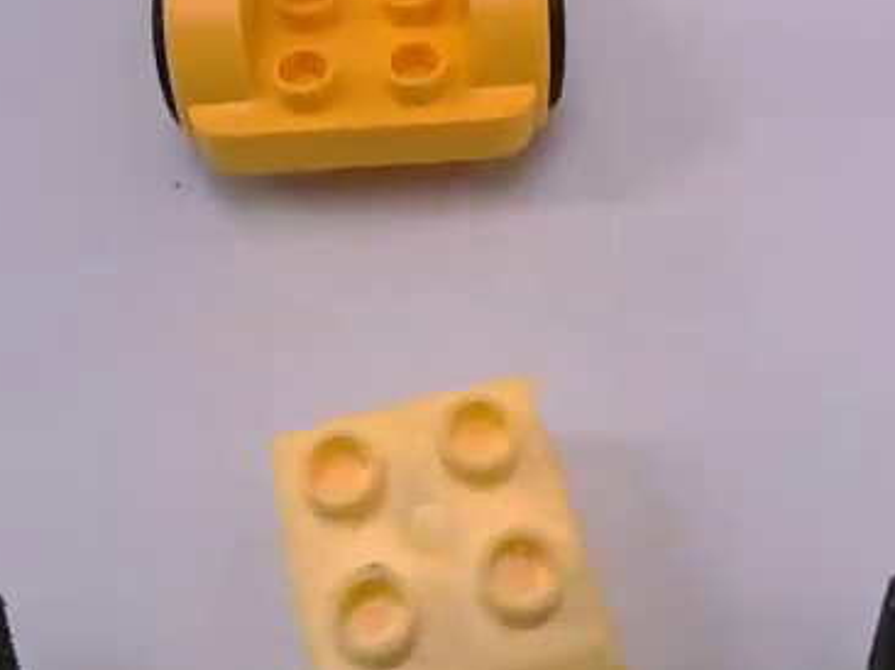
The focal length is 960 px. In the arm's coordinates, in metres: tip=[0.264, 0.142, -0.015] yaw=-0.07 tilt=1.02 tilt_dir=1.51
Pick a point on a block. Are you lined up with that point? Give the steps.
Block: at (448, 605)
Where the gripper would land if lowered vertically: (440, 636)
Error right in the image ≈ 0.001 m
Error up in the image ≈ 0.003 m
Image right, in the arm's axes = (cos(yaw), sin(yaw)) = (cos(-0.07), sin(-0.07)) = (0.998, -0.070)
Image up, in the arm's axes = (-sin(yaw), cos(yaw)) = (0.070, 0.998)
Move = error right × image right + error up × image up = 0.001 × (0.998, -0.070) + 0.003 × (0.070, 0.998) = (0.001, 0.003) m
Target = tip + move = (0.264, 0.142) + (0.001, 0.003) = (0.265, 0.145) m
Length of the move = √(0.001² + 0.003²) = 0.003 m
Lined up (within 0.02 m)? 0.003 < 0.02, so yes
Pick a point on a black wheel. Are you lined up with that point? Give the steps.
Black wheel: at (162, 55)
Where the gripper would land if lowered vertically: (440, 636)
Error right in the image ≈ -0.040 m
Error up in the image ≈ 0.083 m
Image right, in the arm's axes = (cos(yaw), sin(yaw)) = (cos(-0.07), sin(-0.07)) = (0.998, -0.070)
Image up, in the arm's axes = (-sin(yaw), cos(yaw)) = (0.070, 0.998)
Move = error right × image right + error up × image up = -0.040 × (0.998, -0.070) + 0.083 × (0.070, 0.998) = (-0.034, 0.086) m
Target = tip + move = (0.264, 0.142) + (-0.034, 0.086) = (0.230, 0.228) m
Length of the move = √((-0.034)² + 0.086²) = 0.092 m
Lined up (within 0.02 m)? 0.092 ≥ 0.02, so no
